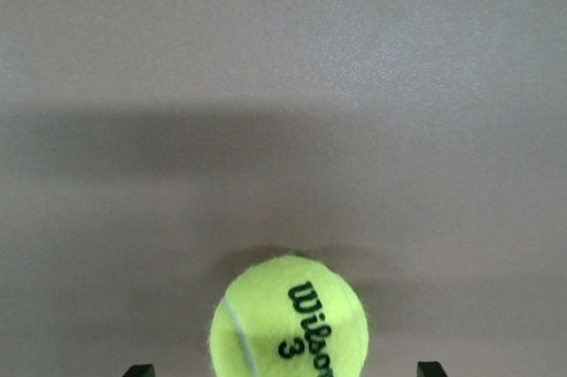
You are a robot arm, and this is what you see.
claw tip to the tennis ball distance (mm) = 13
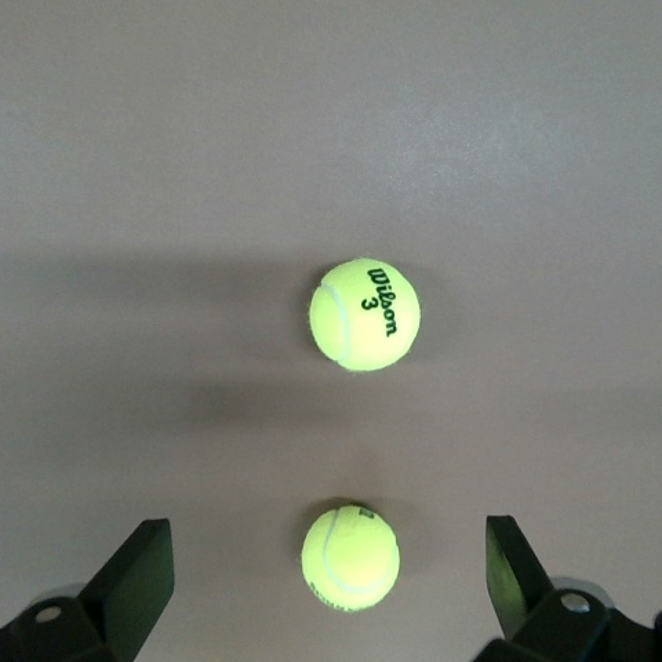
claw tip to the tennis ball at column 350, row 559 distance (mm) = 199
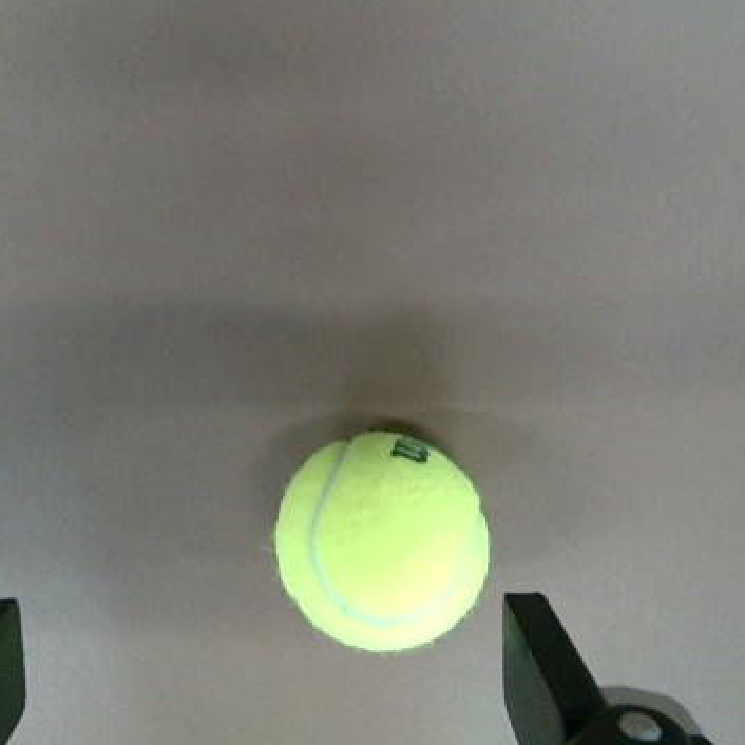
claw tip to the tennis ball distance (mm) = 80
